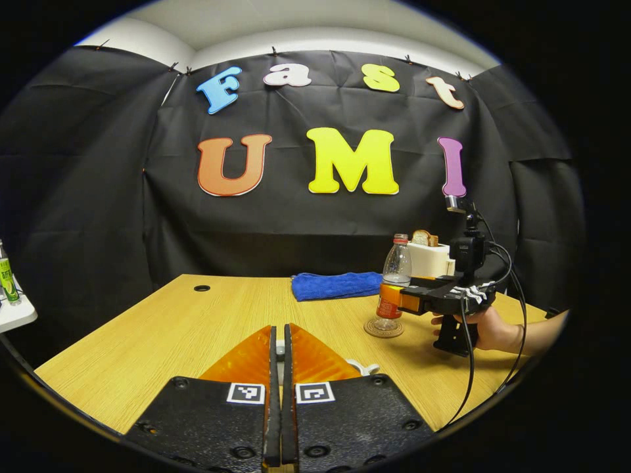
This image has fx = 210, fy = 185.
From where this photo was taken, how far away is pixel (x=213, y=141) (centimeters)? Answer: 66.2 centimeters
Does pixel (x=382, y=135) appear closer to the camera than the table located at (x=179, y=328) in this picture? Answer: no
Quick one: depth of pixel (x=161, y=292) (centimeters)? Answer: 44.0 centimeters
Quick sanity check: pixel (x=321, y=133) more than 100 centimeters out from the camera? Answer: no
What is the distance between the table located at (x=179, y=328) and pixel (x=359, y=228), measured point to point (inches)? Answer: 24.3 inches
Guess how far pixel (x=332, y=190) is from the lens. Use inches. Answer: 27.1 inches
